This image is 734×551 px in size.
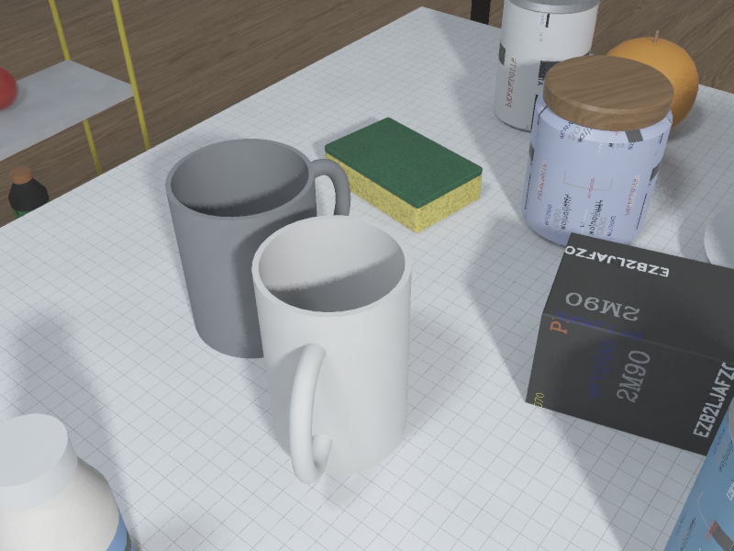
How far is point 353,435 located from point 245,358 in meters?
0.109

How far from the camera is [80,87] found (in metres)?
1.170

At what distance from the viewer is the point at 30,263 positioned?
52.7 centimetres

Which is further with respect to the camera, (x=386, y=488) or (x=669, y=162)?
(x=669, y=162)

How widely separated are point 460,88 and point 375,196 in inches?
8.26

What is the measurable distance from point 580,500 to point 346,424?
0.404 feet

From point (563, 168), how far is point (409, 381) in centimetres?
17.3

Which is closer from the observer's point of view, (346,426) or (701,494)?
(701,494)

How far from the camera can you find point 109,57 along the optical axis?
9.469 feet

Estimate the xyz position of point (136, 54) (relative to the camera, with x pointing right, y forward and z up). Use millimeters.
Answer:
(-875, 2902, 837)

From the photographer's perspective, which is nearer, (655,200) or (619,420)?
(619,420)

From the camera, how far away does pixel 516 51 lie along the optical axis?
615 millimetres

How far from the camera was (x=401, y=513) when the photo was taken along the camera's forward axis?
0.376m

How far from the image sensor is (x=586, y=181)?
489 mm

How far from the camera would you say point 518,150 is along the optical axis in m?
0.633

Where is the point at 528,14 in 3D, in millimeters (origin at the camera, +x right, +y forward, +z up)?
(124, 591, 201)

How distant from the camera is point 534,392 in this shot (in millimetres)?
420
